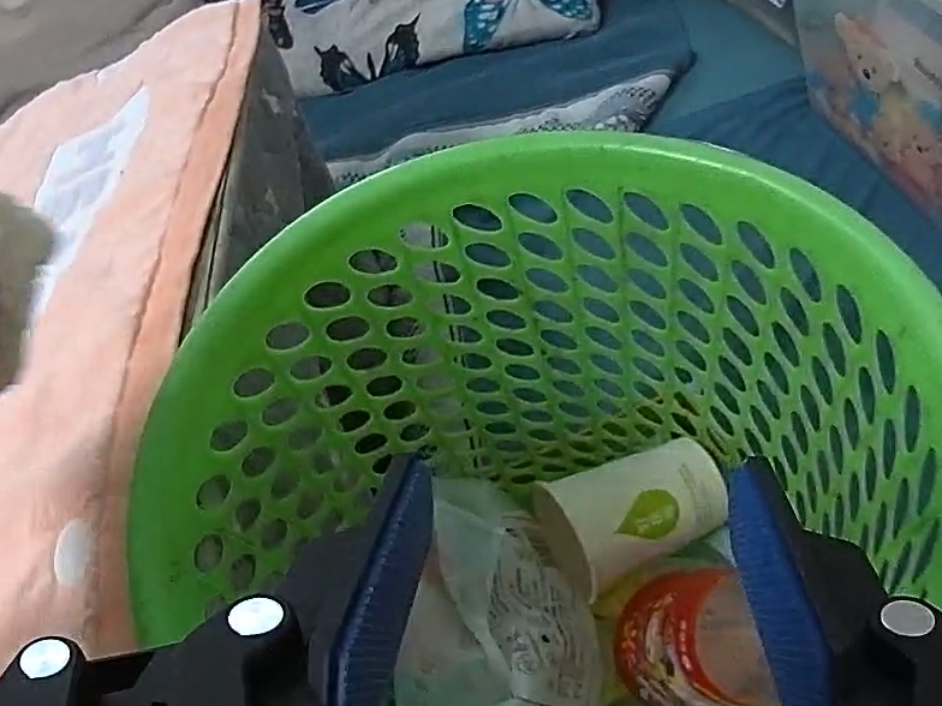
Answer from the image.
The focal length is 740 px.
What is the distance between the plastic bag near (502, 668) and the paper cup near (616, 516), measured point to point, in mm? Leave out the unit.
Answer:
90
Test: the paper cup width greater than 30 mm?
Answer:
yes
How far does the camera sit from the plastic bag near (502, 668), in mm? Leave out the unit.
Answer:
273
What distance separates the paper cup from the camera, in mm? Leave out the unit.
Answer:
331
